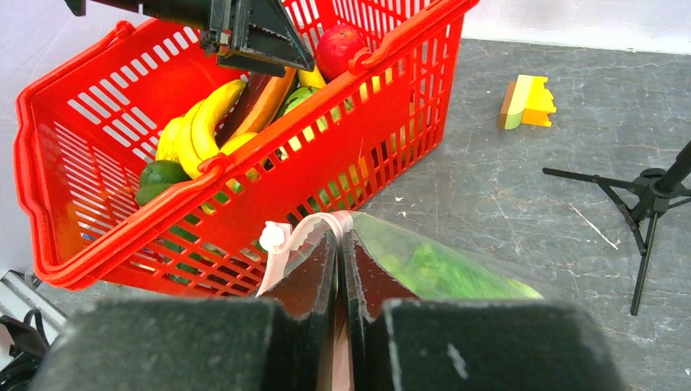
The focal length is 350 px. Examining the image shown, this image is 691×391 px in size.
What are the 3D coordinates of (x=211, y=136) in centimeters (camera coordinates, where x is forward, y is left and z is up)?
(45.3, 17.1, 7.8)

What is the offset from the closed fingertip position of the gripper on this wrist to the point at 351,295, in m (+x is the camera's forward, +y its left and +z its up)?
(-0.068, -0.003, -0.006)

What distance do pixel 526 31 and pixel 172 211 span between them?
24.33 inches

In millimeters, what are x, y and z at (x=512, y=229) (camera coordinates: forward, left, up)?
(427, -205, -40)

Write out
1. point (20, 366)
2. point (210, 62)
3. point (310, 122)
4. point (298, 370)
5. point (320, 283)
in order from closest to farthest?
point (298, 370)
point (320, 283)
point (310, 122)
point (20, 366)
point (210, 62)

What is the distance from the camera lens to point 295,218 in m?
0.400

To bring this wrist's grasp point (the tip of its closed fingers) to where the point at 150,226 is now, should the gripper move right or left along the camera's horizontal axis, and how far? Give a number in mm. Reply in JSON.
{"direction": "left", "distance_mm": 143}

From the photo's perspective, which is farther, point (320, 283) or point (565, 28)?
point (565, 28)

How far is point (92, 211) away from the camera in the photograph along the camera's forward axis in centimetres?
35.3

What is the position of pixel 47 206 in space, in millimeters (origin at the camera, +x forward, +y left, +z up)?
(303, 257, -8)

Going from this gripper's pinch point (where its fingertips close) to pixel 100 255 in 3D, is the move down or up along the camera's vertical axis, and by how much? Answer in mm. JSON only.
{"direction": "down", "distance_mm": 26}

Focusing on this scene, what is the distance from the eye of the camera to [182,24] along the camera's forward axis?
32.7 cm

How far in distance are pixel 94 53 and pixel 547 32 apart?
2.181 feet

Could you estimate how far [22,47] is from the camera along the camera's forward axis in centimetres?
54.0

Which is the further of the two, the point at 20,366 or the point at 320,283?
the point at 20,366

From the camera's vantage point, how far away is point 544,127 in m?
0.490

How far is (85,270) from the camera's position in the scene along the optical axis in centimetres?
25.3

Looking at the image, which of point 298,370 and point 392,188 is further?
point 392,188

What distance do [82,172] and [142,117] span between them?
5.44 inches

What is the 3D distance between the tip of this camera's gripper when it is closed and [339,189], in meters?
0.269

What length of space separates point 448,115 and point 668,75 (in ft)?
0.976

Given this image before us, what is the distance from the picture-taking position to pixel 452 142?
516 mm

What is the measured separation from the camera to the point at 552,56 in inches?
21.84

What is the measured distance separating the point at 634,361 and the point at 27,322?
72.7 centimetres

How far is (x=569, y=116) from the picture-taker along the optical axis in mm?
489

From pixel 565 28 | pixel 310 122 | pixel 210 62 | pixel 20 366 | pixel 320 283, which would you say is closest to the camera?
pixel 320 283

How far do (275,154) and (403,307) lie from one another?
0.283 metres
